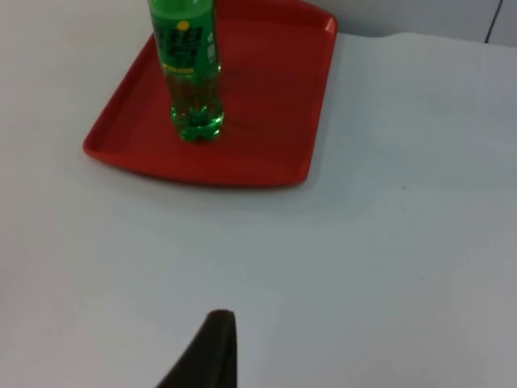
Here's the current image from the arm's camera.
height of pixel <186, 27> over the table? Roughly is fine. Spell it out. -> Fifteen centimetres
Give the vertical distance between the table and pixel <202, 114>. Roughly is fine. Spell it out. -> Four centimetres
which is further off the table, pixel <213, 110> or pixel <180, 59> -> Pixel <180, 59>
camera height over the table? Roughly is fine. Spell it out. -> Thirty-nine centimetres
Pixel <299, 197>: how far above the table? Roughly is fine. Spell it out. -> Zero centimetres
